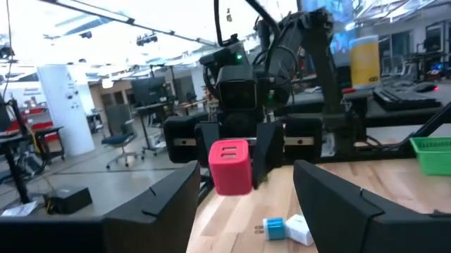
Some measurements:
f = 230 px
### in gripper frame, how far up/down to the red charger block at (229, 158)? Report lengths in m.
The up/down offset of the red charger block at (229, 158) from the tool axis, in the gripper's frame, is 0.028 metres down.

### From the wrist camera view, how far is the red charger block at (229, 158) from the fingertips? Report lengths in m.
The fingertips are 0.070 metres from the red charger block at (229, 158).

